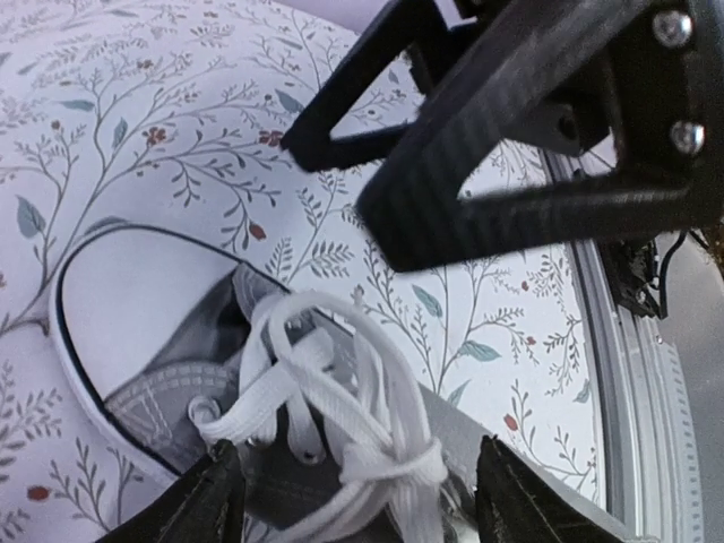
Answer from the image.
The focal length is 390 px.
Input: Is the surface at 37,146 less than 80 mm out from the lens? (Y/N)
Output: N
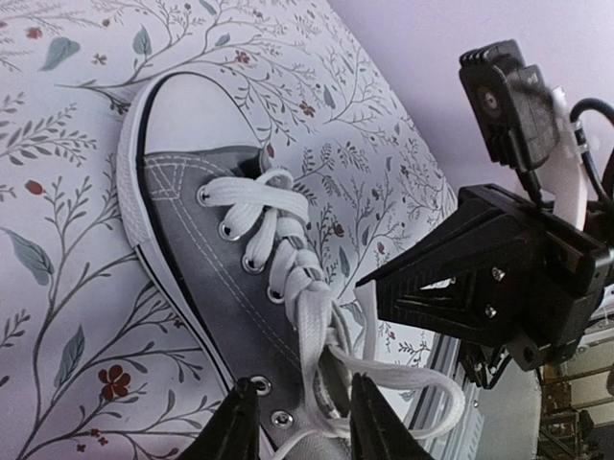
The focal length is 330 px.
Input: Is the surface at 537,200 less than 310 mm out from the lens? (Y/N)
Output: Y
